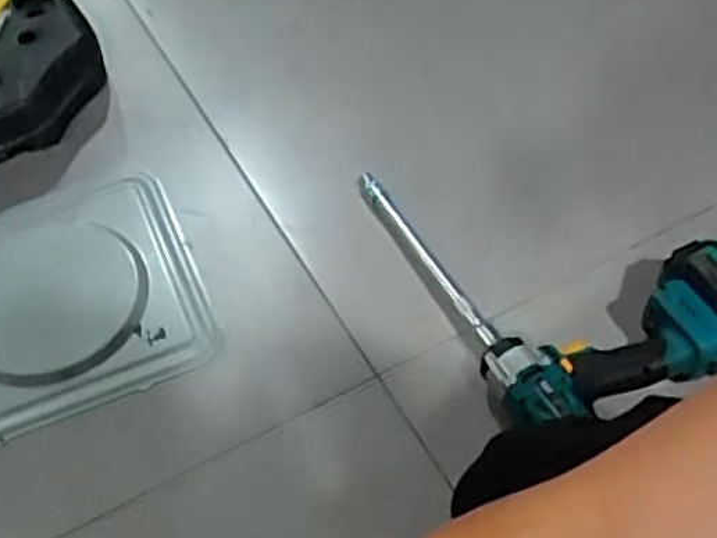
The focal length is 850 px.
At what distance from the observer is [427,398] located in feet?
2.678

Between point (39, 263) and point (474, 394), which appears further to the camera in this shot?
point (39, 263)

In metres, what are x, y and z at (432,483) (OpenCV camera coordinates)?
(0.068, 0.195, 0.765)

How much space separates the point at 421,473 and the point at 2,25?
747mm

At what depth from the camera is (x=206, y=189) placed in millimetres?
1004

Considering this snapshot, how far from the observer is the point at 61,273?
94.0 cm

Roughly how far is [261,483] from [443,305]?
287 millimetres

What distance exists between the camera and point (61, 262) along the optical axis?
942 mm

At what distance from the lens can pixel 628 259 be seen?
896 millimetres

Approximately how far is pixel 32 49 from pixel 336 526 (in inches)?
26.51

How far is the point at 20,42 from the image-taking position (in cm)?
103.1

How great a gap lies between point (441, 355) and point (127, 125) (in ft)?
1.641

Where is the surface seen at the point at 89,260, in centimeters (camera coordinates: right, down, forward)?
(-30.1, -0.8, 94.6)

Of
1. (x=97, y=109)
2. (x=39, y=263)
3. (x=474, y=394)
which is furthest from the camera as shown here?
(x=97, y=109)

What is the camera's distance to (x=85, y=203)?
0.969 metres

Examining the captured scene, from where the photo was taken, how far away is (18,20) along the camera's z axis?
106.7cm

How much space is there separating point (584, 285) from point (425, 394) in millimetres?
200

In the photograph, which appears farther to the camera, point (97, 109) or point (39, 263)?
point (97, 109)

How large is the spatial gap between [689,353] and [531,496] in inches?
20.46

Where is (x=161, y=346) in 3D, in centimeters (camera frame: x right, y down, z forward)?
(-20.2, 8.0, 86.2)

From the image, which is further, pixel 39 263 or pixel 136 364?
pixel 39 263

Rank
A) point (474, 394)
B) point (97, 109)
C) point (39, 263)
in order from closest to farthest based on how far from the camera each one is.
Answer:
point (474, 394) < point (39, 263) < point (97, 109)

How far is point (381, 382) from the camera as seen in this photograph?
823 millimetres
